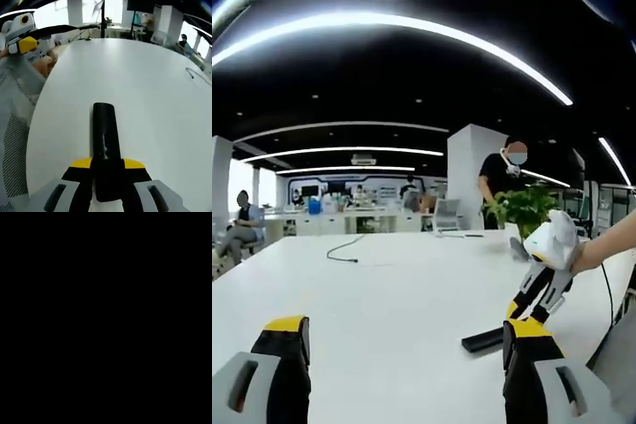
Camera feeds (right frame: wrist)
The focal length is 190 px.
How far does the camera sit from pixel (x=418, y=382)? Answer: approximately 15.5 cm
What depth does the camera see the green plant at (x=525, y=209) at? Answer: approximately 70.9 cm
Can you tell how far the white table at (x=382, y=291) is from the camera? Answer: approximately 40.0 cm
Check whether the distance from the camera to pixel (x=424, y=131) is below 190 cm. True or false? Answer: false
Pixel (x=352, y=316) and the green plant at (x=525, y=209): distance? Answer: approximately 73.1 cm
